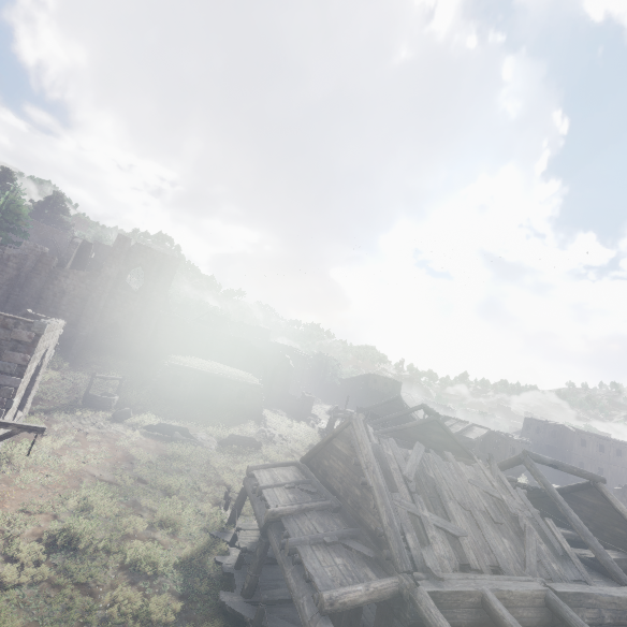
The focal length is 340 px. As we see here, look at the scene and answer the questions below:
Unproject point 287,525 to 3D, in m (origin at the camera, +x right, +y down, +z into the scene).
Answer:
(-0.84, 6.90, 11.37)

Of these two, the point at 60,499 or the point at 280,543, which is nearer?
the point at 280,543

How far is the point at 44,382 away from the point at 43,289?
37.7 feet

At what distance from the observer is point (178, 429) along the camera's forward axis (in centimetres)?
2257

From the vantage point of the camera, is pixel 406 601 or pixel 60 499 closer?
pixel 406 601

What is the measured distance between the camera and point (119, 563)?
11470 millimetres

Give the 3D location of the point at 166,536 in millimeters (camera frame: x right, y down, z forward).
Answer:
(-5690, 8679, 13716)

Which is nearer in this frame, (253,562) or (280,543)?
(280,543)

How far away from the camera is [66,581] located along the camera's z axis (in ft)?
32.7

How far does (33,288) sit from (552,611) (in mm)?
38031

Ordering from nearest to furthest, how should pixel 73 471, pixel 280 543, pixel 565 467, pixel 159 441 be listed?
1. pixel 280 543
2. pixel 73 471
3. pixel 565 467
4. pixel 159 441

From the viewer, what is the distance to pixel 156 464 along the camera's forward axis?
18.8 metres

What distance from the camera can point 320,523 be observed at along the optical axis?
1142 cm

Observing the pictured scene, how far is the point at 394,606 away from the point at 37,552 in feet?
34.0

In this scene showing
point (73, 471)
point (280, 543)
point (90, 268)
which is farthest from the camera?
point (90, 268)

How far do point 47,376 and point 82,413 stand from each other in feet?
16.3

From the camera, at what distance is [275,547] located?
1088cm

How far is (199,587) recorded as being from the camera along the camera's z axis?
11.7 metres

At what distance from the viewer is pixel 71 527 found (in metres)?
11.3

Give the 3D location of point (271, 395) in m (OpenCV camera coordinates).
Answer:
(-4.85, 9.50, 40.04)

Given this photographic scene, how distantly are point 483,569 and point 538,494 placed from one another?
1244cm

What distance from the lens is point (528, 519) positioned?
12.8 m

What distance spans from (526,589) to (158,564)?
11.3 metres
